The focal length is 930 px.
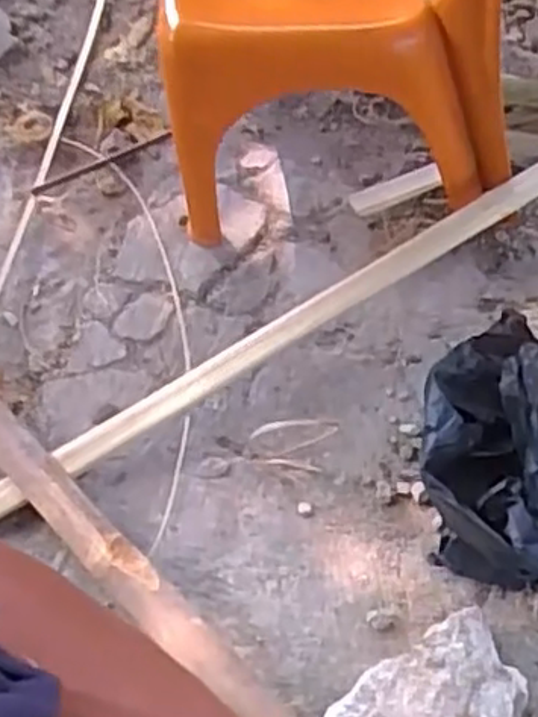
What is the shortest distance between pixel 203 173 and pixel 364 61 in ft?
0.599

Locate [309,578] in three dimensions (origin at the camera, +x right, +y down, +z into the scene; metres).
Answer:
(0.033, 0.170, 0.725)

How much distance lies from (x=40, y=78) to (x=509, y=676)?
801mm

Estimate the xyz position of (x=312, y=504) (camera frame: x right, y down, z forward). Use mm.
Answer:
(36, 117, 751)

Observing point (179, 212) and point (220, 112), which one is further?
point (179, 212)

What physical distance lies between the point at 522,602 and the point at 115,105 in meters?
0.666

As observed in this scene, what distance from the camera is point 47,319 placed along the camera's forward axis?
88.7cm

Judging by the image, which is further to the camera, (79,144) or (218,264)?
(79,144)

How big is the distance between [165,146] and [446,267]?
32.1 centimetres

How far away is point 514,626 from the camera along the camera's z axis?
0.677 metres

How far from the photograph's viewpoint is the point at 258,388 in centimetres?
81.4

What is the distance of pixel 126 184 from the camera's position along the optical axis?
0.960 meters

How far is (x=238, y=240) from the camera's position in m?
0.886

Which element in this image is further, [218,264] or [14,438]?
[218,264]

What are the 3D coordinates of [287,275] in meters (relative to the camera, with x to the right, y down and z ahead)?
(0.018, -0.078, 0.870)

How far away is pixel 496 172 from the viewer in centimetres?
80.6

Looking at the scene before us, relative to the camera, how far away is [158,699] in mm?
489

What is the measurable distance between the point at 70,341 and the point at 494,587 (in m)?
0.432

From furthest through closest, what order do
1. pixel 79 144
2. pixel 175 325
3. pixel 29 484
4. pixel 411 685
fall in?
pixel 79 144 → pixel 175 325 → pixel 29 484 → pixel 411 685

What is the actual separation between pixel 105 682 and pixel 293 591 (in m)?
0.274

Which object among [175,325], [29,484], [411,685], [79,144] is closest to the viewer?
[411,685]

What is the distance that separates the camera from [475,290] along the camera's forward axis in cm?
83.3

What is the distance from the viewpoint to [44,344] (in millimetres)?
873
